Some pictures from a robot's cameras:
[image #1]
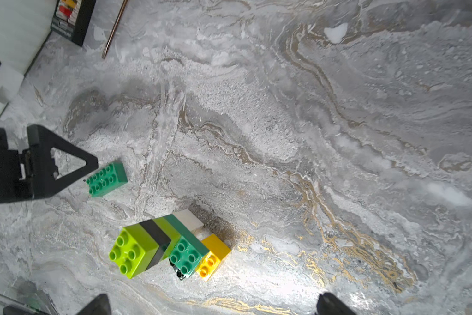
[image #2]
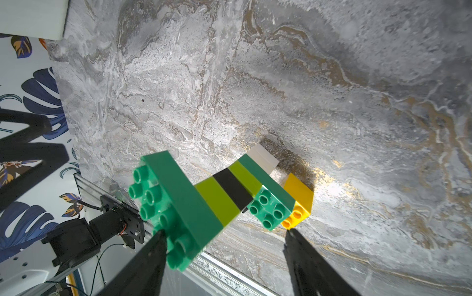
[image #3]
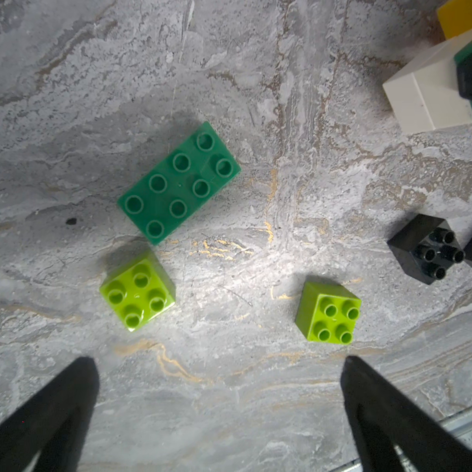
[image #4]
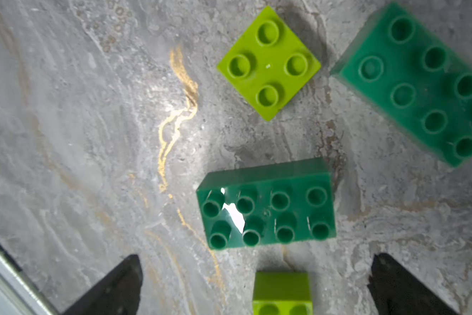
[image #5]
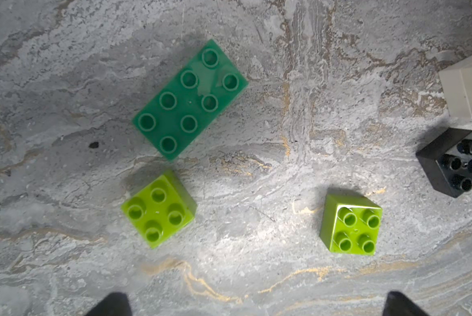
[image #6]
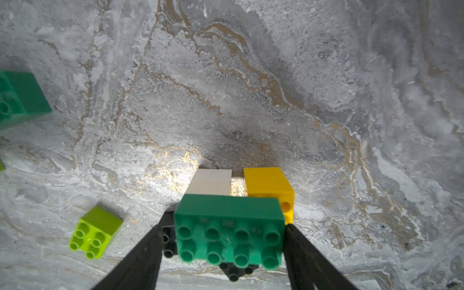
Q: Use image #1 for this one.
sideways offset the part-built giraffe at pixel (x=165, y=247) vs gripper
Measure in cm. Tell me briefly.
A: Roughly 5.3 centimetres left for the part-built giraffe at pixel (x=165, y=247).
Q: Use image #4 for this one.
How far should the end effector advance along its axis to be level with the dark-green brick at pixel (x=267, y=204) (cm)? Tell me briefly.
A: Around 2.0 centimetres forward.
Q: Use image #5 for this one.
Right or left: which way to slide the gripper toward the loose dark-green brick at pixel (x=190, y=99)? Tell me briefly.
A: I'm going with left.
